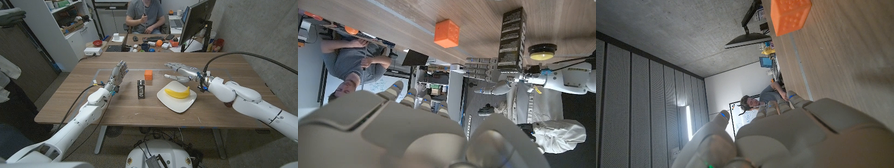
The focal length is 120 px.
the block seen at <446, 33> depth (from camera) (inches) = 13.2
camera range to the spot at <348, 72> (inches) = 49.3
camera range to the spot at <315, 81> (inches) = 58.8
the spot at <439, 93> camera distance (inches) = 90.5
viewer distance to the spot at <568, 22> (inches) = 11.6
